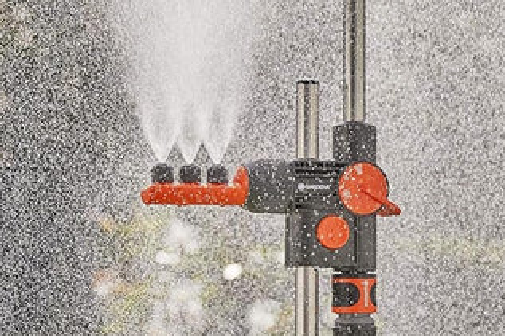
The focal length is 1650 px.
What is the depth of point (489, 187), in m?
1.50
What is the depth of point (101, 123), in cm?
150.6
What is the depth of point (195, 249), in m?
1.51
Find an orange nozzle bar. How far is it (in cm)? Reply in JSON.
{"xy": [199, 193], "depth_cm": 124.5}
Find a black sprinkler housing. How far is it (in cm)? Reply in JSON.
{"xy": [319, 203], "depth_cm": 125.1}
